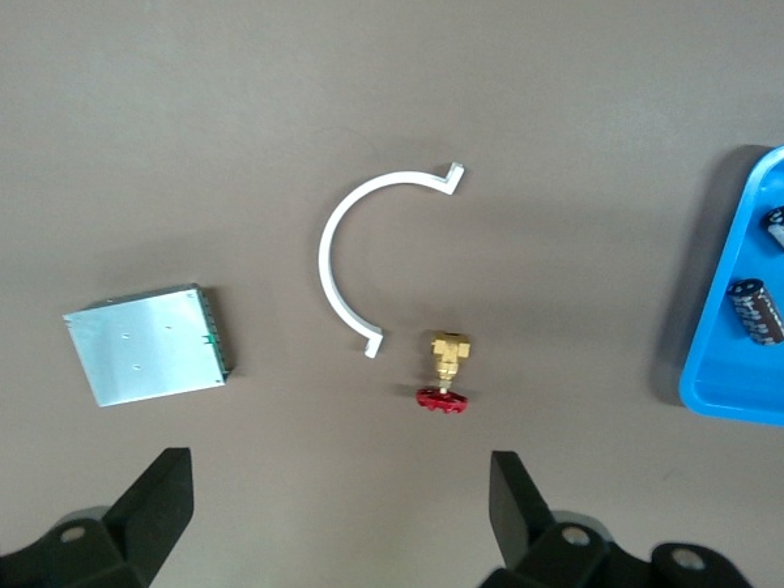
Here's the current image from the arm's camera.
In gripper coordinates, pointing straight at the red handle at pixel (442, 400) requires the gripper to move down.
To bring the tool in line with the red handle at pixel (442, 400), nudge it right.
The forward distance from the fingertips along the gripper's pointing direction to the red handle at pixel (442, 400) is 31.8 cm.
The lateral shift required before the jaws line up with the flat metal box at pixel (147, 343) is 20.2 cm to the left.
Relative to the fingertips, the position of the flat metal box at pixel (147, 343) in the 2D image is higher.
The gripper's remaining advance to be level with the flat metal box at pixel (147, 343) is 30.9 cm.
